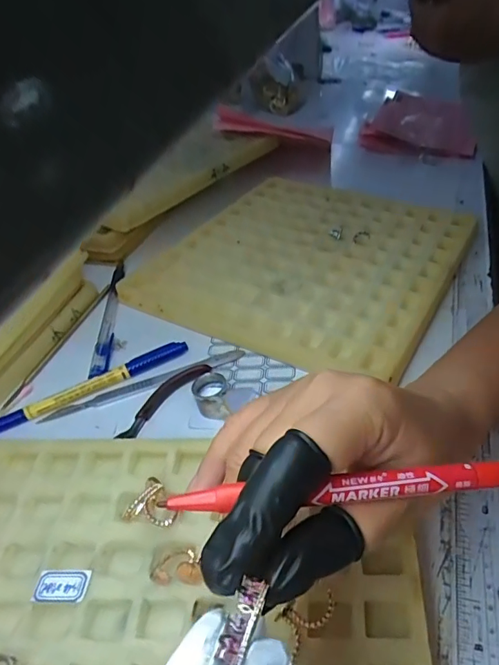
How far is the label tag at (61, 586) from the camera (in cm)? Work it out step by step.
Edge pixels: (35, 586), (88, 586)
Real size across the view: about 2.5 cm
Size in pixels = 88 - 35 = 53 px
Focal length: about 460 px
Distance from the camera = focal length * real size / size in pixels = 460 * 2.5 / 53 = 21.7 cm
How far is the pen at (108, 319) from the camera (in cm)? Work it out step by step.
Edge pixels: (122, 261), (96, 376)
Real size across the view: about 10.1 cm
Size in pixels = sqrt((122 - 96)^2 + (376 - 261)^2) = 118 px
Distance from the camera = focal length * real size / size in pixels = 460 * 10.1 / 118 = 39.4 cm
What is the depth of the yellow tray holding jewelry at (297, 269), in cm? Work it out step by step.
Edge pixels: (124, 278), (422, 337)
Real size across the view: about 29.1 cm
Size in pixels = sqrt((422 - 124)^2 + (337 - 278)^2) = 304 px
Distance from the camera = focal length * real size / size in pixels = 460 * 29.1 / 304 = 44.0 cm
